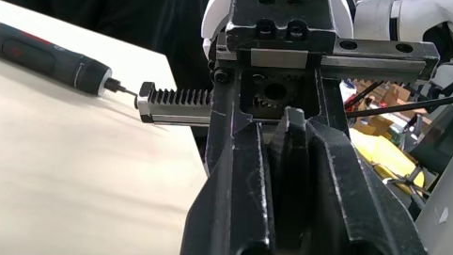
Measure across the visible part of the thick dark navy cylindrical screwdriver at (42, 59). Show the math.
Physical span ≈ 3.7 cm
Opposite edges: (37, 72), (49, 42)
Span in pixels = √((49 - 37)² + (72 - 42)²) = 32 px
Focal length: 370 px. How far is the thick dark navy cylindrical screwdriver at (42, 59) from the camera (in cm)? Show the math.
Depth = focal length × physical span / span in pixels = 370 × 3.7 / 32 = 42.8 cm
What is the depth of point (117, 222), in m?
0.290
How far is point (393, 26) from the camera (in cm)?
28.7
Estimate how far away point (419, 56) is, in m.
0.125
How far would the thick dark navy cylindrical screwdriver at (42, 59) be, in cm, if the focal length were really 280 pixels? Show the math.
Depth = focal length × physical span / span in pixels = 280 × 3.7 / 32 = 32.4 cm
